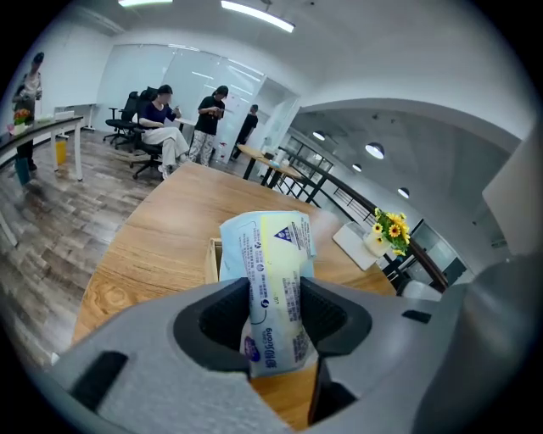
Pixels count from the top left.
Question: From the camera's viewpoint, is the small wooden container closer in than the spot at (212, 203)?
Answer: yes

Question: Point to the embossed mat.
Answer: I'd need a view that shows the embossed mat, and this one doesn't.

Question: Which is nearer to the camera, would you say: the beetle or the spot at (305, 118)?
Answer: I can't spot any beetle.

